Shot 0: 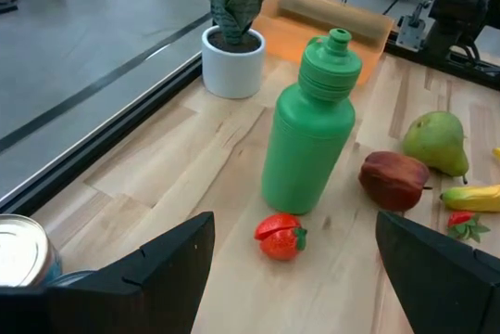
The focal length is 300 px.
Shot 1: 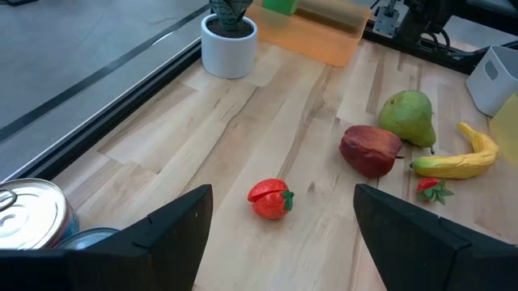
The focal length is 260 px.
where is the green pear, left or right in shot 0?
right
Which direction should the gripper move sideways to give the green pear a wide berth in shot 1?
left
